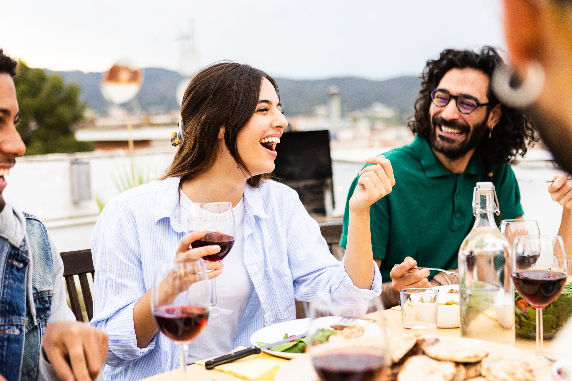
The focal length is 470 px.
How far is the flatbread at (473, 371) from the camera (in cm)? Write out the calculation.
Edge pixels: (468, 363), (468, 379)
Actual span ≈ 3.1 cm
Apparent span = 379 - 363 = 16 px
Distance from the camera = focal length * actual span / apparent span = 470 * 3.1 / 16 = 91.1 cm
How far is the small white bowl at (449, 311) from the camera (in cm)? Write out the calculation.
Edge pixels: (445, 285), (446, 327)
Actual span ≈ 12.2 cm
Apparent span = sqrt((446 - 445)^2 + (327 - 285)^2) = 42 px
Distance from the camera = focal length * actual span / apparent span = 470 * 12.2 / 42 = 136.5 cm
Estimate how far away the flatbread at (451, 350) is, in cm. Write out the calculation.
Edge pixels: (422, 343), (481, 359)
Actual span ≈ 11.9 cm
Apparent span = sqrt((481 - 422)^2 + (359 - 343)^2) = 61 px
Distance from the camera = focal length * actual span / apparent span = 470 * 11.9 / 61 = 91.7 cm
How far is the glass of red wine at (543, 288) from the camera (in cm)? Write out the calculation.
Edge pixels: (539, 235), (539, 356)
Actual span ≈ 28.9 cm
Apparent span = 356 - 235 = 121 px
Distance from the camera = focal length * actual span / apparent span = 470 * 28.9 / 121 = 112.3 cm
